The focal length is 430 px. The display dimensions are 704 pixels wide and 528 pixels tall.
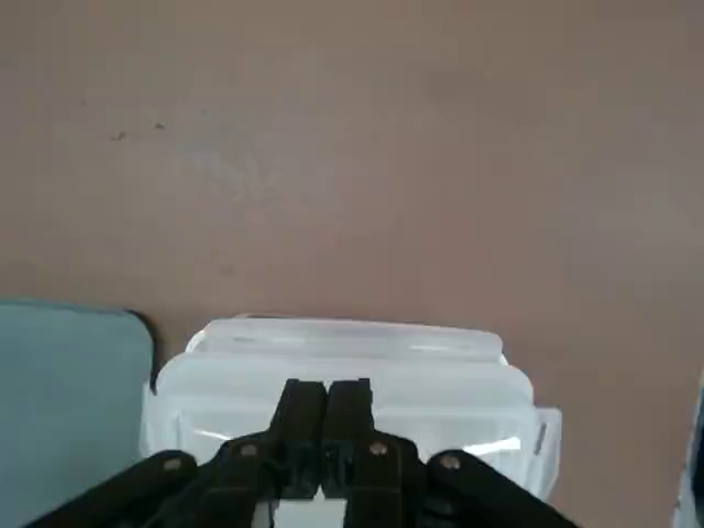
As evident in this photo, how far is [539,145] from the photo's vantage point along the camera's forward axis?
1.292 ft

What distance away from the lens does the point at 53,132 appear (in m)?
0.355

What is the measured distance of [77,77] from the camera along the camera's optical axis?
0.354 m

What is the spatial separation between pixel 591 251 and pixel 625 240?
37 millimetres

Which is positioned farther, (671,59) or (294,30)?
(671,59)

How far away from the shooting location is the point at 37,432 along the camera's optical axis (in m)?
0.360

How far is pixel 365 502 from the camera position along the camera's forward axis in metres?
0.082

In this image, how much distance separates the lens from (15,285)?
0.358 m

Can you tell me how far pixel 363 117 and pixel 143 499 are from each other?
347 millimetres

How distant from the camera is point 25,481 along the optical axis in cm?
36.1

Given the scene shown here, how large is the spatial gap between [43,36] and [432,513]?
0.449 m

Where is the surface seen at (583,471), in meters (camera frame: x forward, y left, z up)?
(0.418, -0.226, -0.201)

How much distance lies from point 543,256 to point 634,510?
0.278 m

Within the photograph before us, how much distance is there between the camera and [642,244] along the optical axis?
1.346 ft

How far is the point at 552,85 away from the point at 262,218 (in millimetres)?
294

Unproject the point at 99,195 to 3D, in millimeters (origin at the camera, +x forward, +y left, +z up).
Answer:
(361, 219, 63)

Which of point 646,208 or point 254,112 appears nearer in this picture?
point 254,112

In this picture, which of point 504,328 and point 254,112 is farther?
point 504,328

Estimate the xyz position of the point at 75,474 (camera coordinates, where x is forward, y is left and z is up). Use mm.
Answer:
(365, 242, -178)

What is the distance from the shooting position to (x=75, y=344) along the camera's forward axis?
0.358 meters
